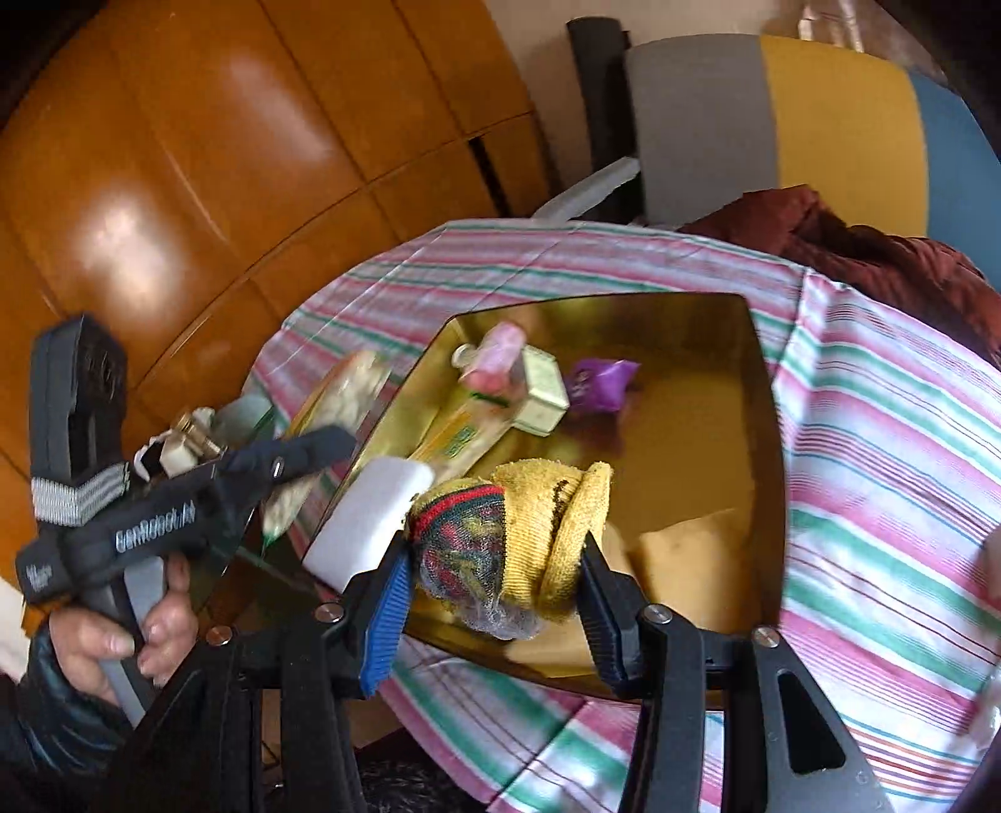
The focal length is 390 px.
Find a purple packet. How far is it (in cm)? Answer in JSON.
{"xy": [601, 382], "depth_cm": 26.6}
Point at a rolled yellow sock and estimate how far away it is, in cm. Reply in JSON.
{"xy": [532, 532], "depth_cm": 10.2}
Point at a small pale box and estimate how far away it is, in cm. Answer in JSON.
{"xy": [542, 388], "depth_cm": 26.5}
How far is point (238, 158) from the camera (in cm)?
55.7
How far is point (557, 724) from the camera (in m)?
0.162
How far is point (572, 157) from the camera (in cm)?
113.8
